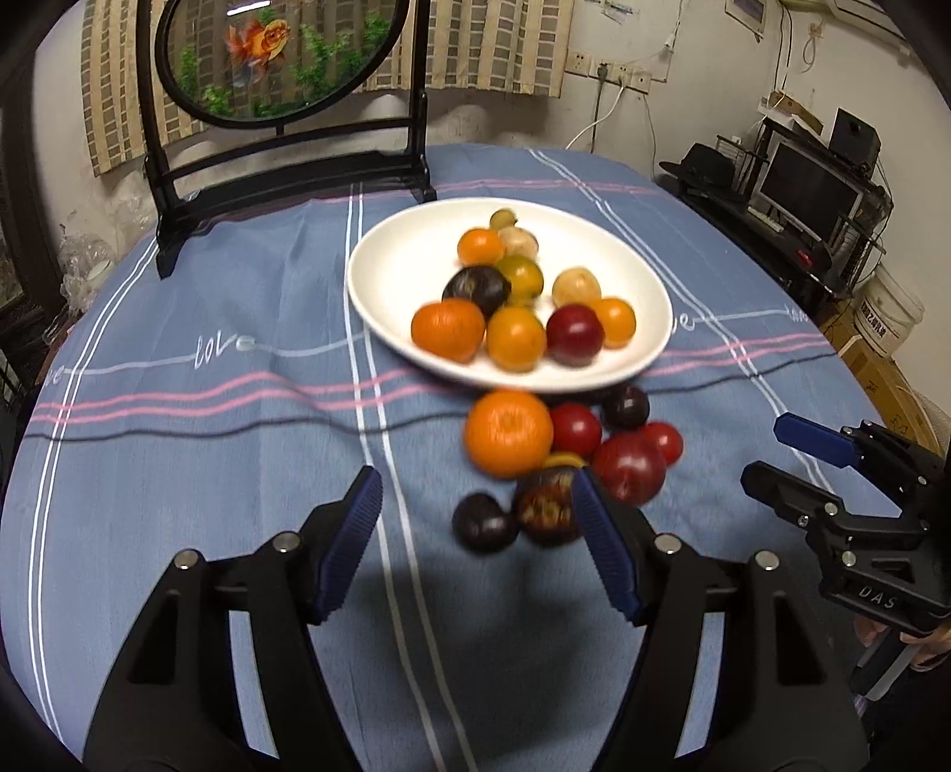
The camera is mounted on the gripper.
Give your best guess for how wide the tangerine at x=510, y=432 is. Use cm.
4.4 cm
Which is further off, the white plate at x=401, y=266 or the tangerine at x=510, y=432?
the white plate
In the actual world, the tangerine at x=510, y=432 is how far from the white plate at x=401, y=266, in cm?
18.6 cm
